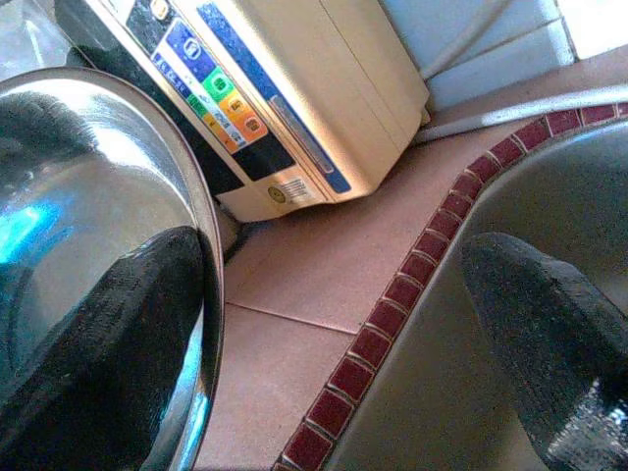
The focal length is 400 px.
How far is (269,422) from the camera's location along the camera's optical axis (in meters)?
0.207

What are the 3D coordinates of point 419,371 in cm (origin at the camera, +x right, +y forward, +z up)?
(5.8, 21.3, -7.7)

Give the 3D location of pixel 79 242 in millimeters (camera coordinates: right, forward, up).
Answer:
(-88, 148, -5)

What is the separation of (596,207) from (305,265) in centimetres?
20.8

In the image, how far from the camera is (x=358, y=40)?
0.298 metres

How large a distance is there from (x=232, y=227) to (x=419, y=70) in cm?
25.5

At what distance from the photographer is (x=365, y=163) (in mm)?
289

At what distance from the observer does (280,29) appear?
0.255 meters

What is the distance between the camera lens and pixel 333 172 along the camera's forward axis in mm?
294

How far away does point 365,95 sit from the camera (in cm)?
29.5

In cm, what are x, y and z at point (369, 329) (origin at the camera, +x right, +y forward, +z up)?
(3.1, 21.4, -5.4)

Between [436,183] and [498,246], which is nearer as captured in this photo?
[498,246]

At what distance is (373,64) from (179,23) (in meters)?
0.145

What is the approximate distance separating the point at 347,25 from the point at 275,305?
0.718 feet

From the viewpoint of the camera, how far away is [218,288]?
0.309ft

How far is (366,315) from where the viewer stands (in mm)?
224

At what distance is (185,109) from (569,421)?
343 mm

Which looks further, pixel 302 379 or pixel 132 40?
pixel 132 40

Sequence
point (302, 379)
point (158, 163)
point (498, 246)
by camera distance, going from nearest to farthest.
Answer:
point (498, 246) → point (158, 163) → point (302, 379)

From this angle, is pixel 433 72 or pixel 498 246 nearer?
pixel 498 246

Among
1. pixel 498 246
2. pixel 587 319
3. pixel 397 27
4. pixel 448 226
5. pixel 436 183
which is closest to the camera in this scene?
pixel 587 319

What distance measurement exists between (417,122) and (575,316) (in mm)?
294

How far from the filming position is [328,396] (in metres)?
0.195
